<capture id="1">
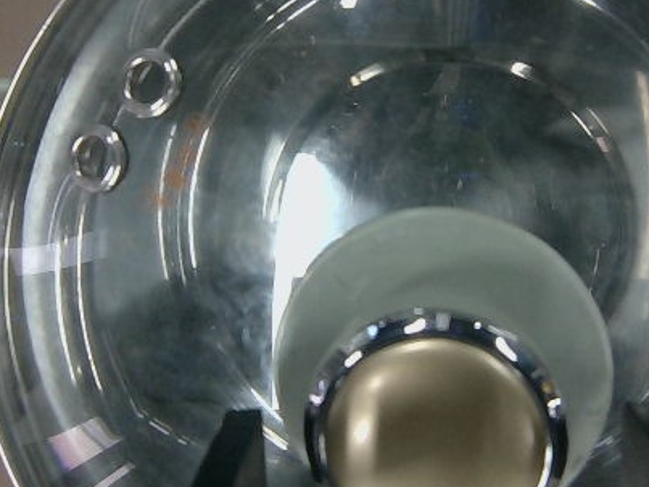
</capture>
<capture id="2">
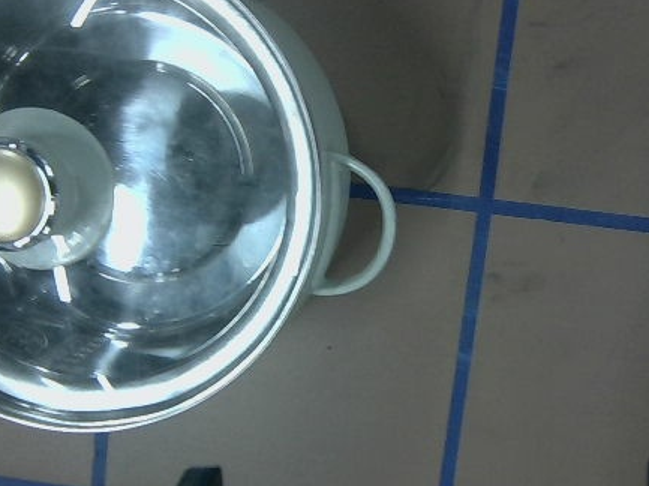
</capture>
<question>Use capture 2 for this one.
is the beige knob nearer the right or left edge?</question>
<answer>left</answer>
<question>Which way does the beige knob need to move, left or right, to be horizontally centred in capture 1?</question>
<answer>left</answer>
